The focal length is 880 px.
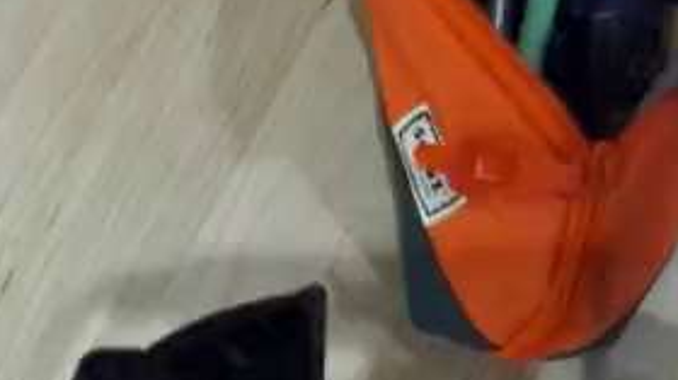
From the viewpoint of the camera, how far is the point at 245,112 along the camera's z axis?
34.5cm

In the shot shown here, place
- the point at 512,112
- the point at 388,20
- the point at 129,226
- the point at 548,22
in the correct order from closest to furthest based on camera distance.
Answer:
the point at 512,112
the point at 388,20
the point at 548,22
the point at 129,226

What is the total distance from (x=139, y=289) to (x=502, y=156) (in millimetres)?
148

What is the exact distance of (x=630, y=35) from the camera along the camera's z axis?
316 millimetres

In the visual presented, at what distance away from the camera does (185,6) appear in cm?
35.6

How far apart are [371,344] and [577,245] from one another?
0.098 meters

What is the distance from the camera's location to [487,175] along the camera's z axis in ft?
0.874

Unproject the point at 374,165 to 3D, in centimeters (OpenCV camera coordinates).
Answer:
(1.3, -0.9, 34.0)

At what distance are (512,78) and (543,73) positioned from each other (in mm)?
57

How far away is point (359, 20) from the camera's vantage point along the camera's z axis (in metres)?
0.354

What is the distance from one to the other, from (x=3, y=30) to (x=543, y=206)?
225 mm

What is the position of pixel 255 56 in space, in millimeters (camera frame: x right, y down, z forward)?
(-33, -52, 351)

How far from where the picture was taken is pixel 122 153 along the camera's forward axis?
0.342m

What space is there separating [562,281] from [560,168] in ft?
0.112

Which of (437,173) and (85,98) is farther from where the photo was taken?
(85,98)

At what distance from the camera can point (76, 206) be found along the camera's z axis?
33.7cm

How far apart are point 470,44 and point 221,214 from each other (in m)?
0.122

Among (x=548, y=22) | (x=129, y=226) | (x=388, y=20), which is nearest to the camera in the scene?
(x=388, y=20)

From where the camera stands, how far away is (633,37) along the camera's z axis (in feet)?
1.036

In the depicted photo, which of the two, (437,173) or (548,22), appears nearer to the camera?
(437,173)

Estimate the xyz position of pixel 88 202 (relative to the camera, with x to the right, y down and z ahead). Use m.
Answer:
(-0.096, 0.005, 0.337)

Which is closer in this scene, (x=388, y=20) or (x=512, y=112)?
(x=512, y=112)

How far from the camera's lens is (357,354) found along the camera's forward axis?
0.323 m
